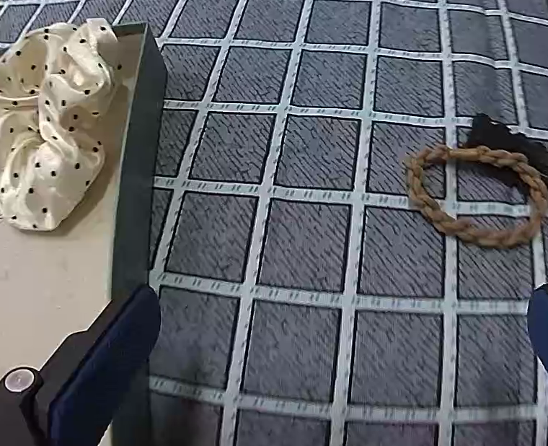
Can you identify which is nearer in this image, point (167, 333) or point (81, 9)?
point (167, 333)

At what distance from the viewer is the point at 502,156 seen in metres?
0.171

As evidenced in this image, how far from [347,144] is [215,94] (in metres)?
0.072

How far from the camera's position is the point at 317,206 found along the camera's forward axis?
0.608 ft

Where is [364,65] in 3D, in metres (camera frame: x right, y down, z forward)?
(0.045, -0.079, 0.212)

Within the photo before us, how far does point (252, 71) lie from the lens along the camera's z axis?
0.217m

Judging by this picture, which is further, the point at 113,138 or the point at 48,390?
the point at 113,138

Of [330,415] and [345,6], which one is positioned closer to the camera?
[330,415]

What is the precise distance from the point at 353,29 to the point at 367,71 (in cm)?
3.1

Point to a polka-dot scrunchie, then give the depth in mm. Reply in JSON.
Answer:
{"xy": [49, 126], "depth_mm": 176}

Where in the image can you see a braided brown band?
[474,195]

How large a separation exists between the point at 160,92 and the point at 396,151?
11.8cm

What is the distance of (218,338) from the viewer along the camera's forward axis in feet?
0.555

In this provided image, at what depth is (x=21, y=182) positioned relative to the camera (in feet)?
0.600

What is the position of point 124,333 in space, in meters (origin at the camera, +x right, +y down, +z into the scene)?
(-0.035, 0.026, 0.096)

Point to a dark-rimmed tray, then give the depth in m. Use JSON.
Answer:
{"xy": [140, 126], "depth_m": 0.184}

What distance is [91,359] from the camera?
84 millimetres

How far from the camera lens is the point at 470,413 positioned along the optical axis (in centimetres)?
14.5

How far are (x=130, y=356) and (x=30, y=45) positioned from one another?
158 millimetres

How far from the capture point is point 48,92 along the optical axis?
0.168 m

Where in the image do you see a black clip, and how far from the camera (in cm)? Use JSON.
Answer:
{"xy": [546, 169], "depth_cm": 17.0}
